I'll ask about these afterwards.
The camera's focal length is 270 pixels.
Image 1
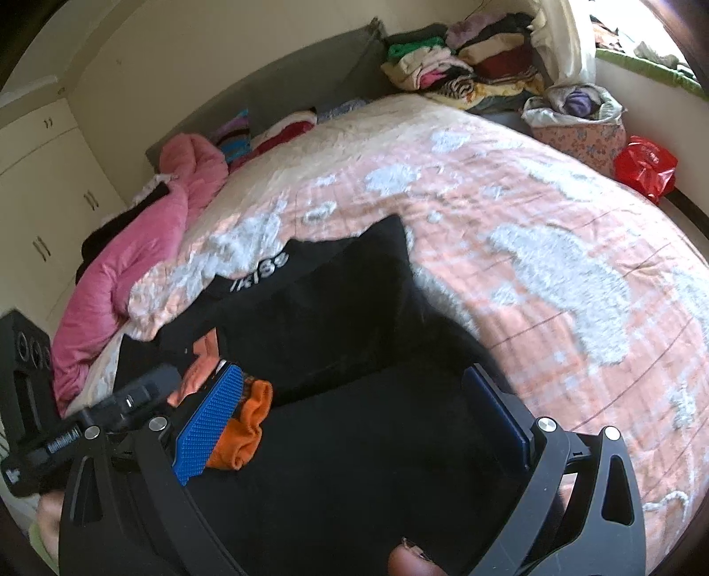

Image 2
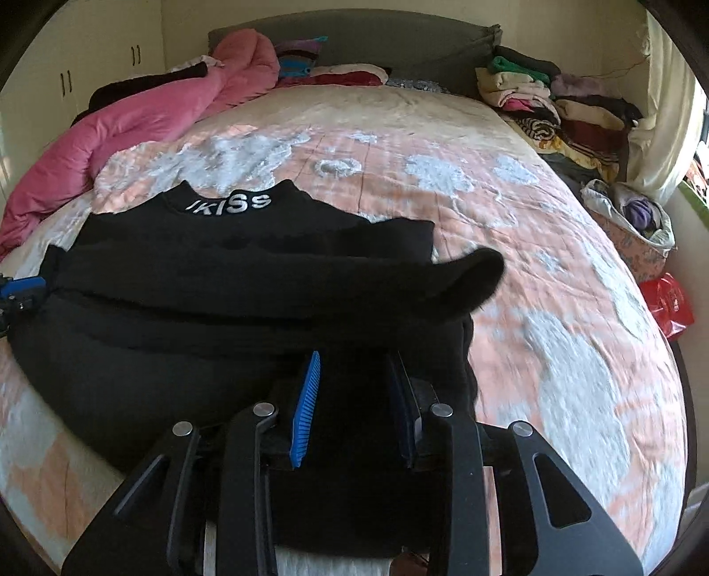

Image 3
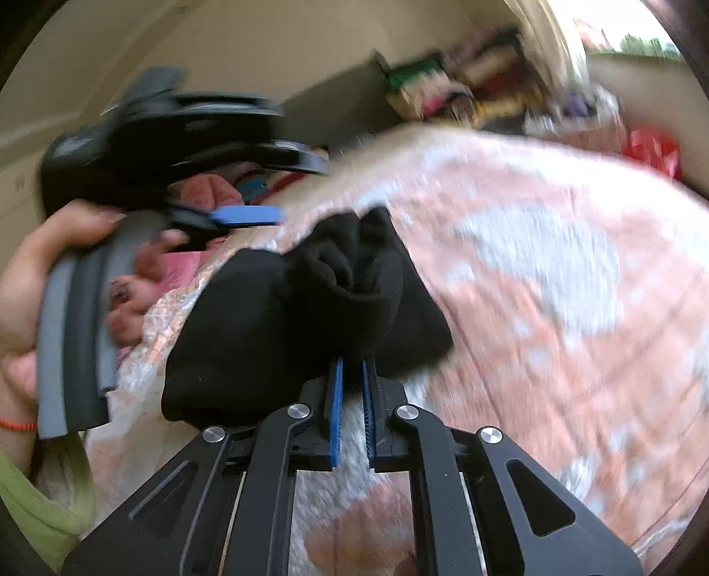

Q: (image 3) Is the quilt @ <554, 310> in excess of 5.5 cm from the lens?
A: yes
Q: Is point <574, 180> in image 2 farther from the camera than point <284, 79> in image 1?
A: no
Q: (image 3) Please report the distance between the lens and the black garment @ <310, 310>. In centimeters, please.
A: 12.2
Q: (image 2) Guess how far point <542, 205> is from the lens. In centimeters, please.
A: 29.5
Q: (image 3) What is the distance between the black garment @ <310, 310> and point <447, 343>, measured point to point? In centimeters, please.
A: 6.9
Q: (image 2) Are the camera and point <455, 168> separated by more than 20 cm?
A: yes
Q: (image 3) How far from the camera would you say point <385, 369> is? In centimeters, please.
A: 12.8
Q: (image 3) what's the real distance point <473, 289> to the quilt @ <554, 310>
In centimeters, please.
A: 5.2
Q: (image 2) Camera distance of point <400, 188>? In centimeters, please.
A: 28.8
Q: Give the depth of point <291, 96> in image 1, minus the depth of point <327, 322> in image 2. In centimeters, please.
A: 137.2
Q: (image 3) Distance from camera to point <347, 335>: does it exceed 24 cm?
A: no
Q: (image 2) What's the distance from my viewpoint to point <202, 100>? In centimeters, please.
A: 56.7
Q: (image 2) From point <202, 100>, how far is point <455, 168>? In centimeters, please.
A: 74.0
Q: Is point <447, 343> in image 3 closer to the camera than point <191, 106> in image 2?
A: yes
